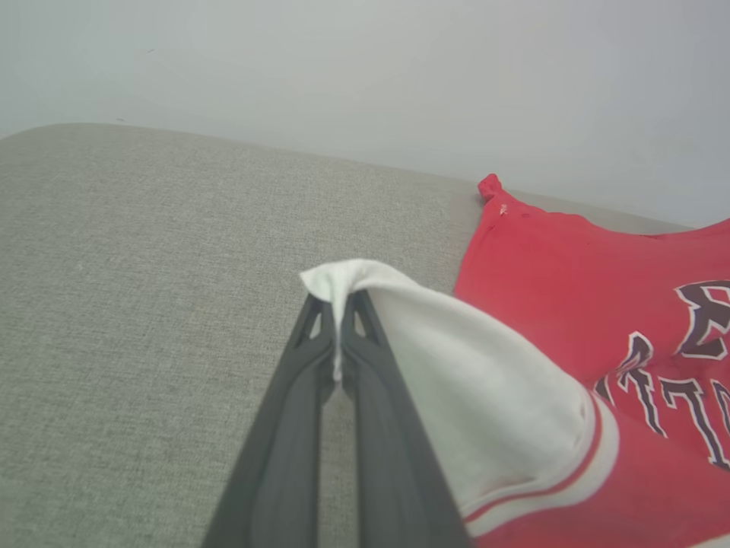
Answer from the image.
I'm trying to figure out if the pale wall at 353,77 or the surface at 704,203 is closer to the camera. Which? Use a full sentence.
Weighing the pale wall at 353,77 against the surface at 704,203 for camera distance, the nearer is the pale wall at 353,77.

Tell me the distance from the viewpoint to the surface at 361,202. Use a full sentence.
The distance from the camera to the surface at 361,202 is 13.7 in.

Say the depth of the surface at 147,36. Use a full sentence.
The depth of the surface at 147,36 is 19.6 in.

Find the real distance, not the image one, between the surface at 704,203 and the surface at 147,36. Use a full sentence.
The surface at 704,203 and the surface at 147,36 are 38.3 in apart.

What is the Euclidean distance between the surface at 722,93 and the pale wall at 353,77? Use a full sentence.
The 3D distance between the surface at 722,93 and the pale wall at 353,77 comes to 22.5 in.

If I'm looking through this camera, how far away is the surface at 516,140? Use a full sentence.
Seen from the camera, the surface at 516,140 lies at a depth of 23.4 in.

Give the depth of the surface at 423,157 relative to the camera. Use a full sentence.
The z-distance from the camera to the surface at 423,157 is 24.1 in.

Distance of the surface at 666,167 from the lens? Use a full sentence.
Seen from the camera, the surface at 666,167 lies at a depth of 24.7 in.

